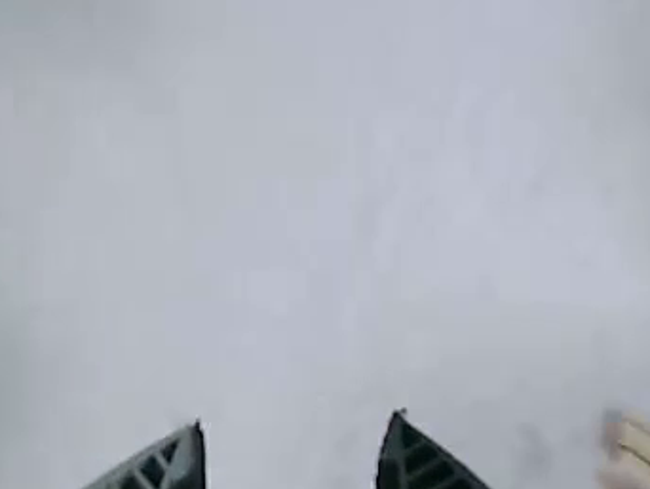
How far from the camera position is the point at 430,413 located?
21.9cm

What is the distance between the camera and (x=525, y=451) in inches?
8.69

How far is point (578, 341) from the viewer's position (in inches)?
8.64

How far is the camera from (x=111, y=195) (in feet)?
0.690

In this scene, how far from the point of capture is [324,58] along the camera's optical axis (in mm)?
211

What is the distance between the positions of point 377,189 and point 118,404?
3.34 inches

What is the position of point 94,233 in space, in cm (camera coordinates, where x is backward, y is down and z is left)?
(-21.1, -0.3, 5.7)

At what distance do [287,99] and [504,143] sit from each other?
2.12 inches

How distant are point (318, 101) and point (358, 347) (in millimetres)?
61

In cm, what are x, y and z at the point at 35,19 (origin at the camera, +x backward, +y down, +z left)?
(-20.6, -5.4, 7.0)

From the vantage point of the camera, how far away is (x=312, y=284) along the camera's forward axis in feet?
0.706

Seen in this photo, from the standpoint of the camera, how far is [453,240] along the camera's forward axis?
21.6 centimetres

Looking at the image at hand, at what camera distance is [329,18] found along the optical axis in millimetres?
211

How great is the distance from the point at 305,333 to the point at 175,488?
4.23 inches

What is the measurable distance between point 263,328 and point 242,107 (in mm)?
55

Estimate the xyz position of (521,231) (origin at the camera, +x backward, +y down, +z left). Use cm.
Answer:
(-21.7, -0.3, -4.8)

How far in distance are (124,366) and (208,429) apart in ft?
0.088

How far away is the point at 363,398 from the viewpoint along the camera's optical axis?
217 millimetres
